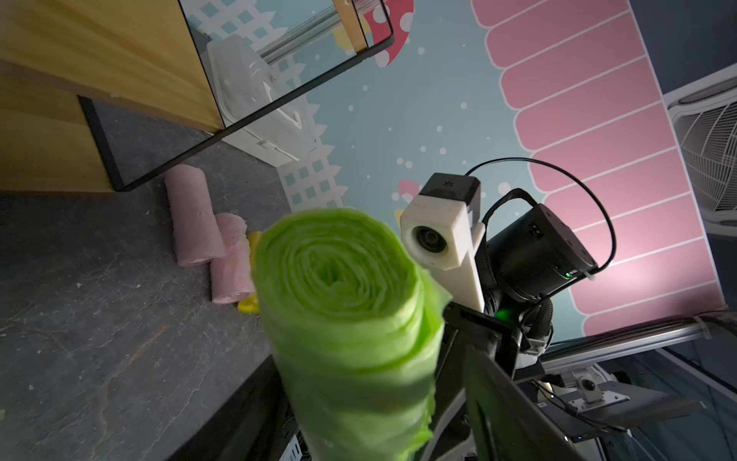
the pink roll at 198,241 approach depth from fingertips	24.3 centimeters
the pink roll at 198,241 left/right of gripper	left
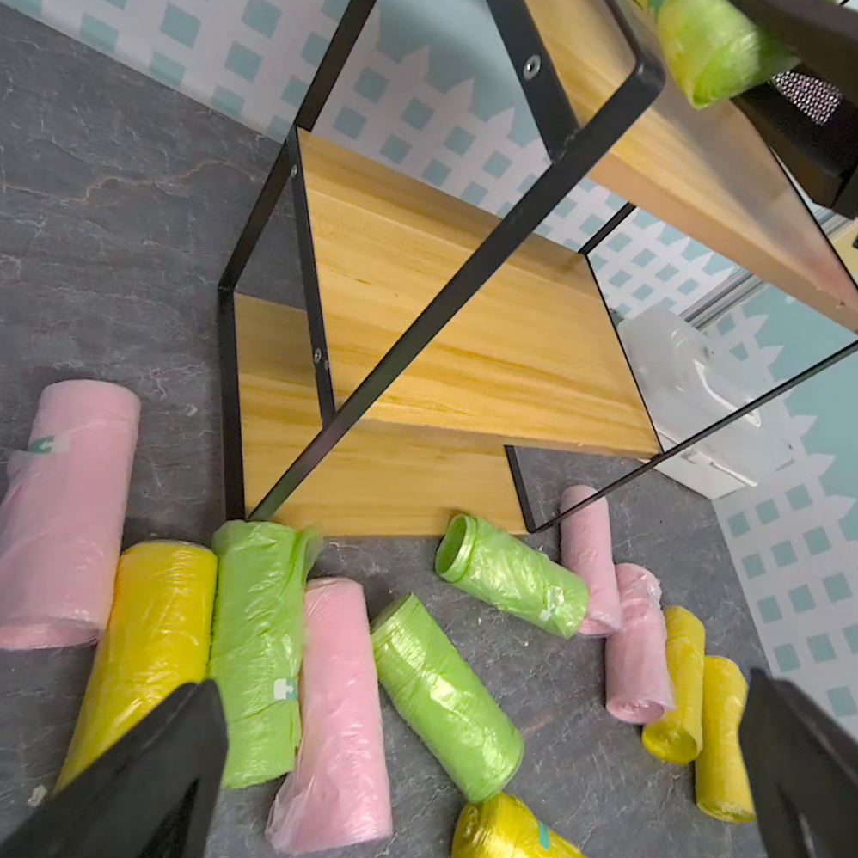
the green roll at 430,683 approach depth from fingertips	20.2 centimeters
the green roll at 430,683 left/right of gripper	left
